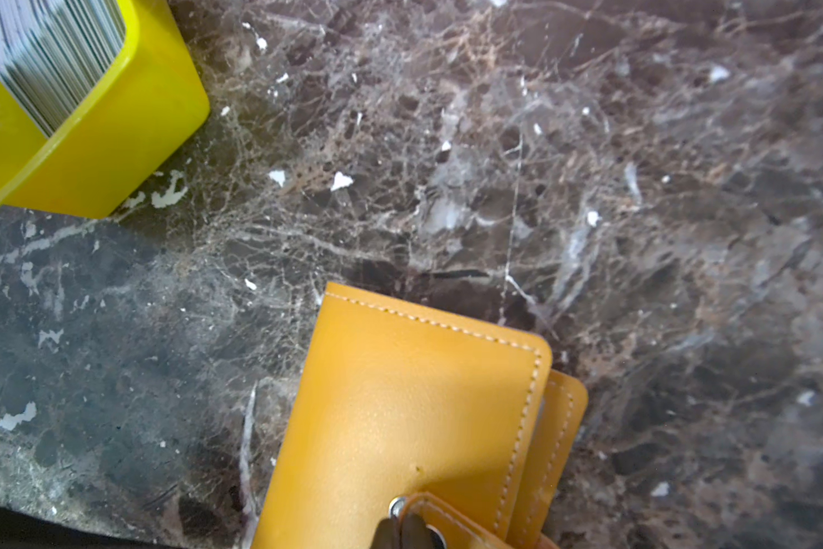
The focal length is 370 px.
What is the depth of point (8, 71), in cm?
13.1
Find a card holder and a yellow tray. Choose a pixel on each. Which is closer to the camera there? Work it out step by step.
Card holder: at (436, 413), depth ≈ 9.8 cm
Yellow tray: at (77, 172), depth ≈ 14.3 cm
Compare the depths: 9.8 < 14.3
Closer: card holder
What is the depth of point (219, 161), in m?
0.155
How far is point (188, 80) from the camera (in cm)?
14.4
